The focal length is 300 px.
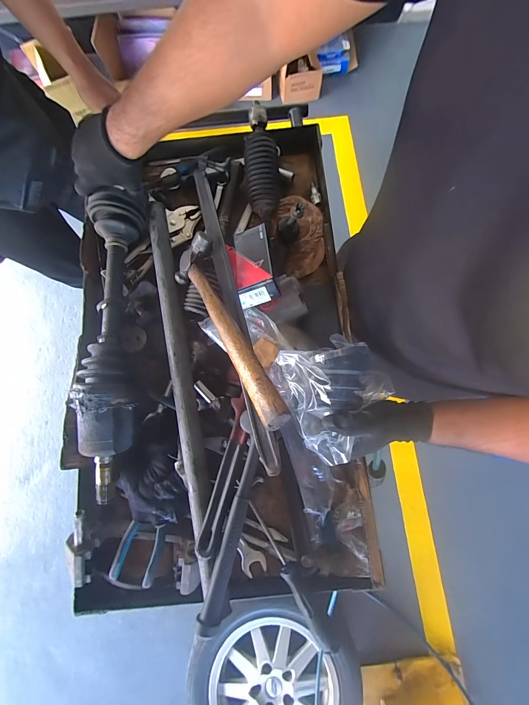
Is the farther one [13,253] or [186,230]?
[13,253]

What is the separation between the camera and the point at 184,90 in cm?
31.7

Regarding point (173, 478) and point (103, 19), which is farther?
point (103, 19)

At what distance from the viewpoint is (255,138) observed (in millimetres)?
530

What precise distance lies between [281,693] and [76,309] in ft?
5.728

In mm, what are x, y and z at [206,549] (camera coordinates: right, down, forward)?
(-77, 261, 393)

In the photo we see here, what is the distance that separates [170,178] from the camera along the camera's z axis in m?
0.590

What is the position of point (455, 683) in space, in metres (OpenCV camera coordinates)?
(0.715, 1.237, 1.107)

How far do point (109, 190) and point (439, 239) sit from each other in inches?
19.57

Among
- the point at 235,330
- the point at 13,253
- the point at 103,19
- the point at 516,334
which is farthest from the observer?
the point at 103,19

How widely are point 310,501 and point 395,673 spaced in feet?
4.095

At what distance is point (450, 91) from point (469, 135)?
0.034 metres

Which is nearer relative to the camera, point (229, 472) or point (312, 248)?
point (229, 472)

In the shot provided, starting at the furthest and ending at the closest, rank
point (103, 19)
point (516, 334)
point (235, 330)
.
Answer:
point (103, 19) > point (235, 330) > point (516, 334)

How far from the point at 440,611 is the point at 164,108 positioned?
6.200 feet

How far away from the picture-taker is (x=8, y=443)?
4.574 ft

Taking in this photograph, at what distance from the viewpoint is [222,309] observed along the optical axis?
0.409 metres

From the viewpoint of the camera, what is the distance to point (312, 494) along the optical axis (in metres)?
0.446

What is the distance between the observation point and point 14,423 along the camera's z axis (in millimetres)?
1390

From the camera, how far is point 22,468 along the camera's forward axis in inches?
54.26

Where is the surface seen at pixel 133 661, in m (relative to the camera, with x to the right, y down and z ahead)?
(-0.549, 1.299, 1.245)

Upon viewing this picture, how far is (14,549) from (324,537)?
165.5 cm

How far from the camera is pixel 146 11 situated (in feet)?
4.278
